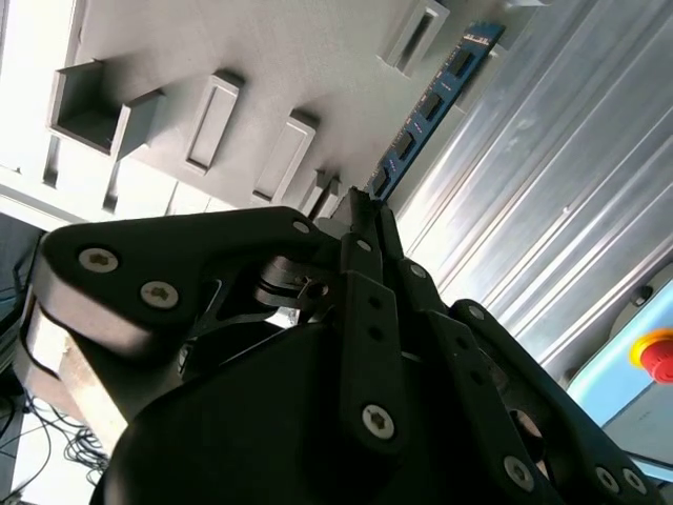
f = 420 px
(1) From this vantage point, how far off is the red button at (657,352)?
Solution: 274 mm
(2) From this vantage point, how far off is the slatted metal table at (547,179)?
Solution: 268 mm
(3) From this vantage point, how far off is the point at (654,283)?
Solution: 289 mm
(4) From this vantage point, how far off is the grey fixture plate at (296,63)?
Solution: 230 mm
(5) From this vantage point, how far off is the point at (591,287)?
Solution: 311 mm
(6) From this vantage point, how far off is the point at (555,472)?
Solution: 89 mm
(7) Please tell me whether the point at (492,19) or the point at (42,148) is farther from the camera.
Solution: the point at (42,148)
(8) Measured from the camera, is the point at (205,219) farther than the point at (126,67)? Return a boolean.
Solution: false
